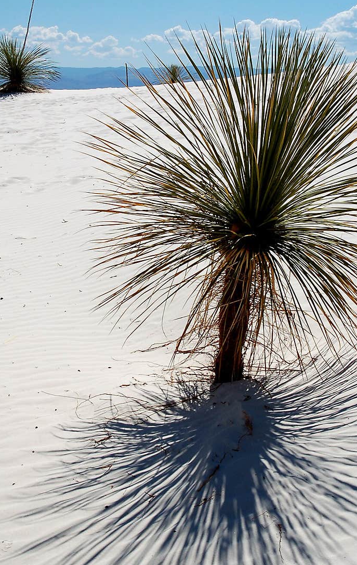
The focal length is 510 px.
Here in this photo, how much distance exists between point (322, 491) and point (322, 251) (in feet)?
4.23

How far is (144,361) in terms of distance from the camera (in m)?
4.68

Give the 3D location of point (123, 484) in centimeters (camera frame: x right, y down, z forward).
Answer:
(-31, 113, 292)

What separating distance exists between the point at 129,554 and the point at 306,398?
1564 mm

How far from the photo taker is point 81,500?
2.88m

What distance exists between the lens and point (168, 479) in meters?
2.86

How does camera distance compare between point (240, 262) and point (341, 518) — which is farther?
point (240, 262)

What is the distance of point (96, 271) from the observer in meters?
6.25

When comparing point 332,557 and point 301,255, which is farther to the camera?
point 301,255

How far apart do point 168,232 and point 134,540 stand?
1.70 meters

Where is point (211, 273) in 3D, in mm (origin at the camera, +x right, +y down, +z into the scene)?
(190, -54, 2952)

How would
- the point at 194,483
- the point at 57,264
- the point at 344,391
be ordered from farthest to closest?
the point at 57,264
the point at 344,391
the point at 194,483

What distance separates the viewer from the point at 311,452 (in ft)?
9.31

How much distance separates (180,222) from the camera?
3.19 metres

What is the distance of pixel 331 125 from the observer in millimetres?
3283

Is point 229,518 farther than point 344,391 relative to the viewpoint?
No

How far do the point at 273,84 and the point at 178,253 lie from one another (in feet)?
3.95

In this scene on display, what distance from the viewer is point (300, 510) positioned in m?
2.45

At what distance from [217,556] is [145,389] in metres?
1.85

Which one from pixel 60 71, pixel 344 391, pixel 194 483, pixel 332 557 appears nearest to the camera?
pixel 332 557

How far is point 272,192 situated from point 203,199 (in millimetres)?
425

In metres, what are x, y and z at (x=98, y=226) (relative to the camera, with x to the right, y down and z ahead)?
(-1.06, -0.75, 6.77)

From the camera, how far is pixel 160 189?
11.4ft
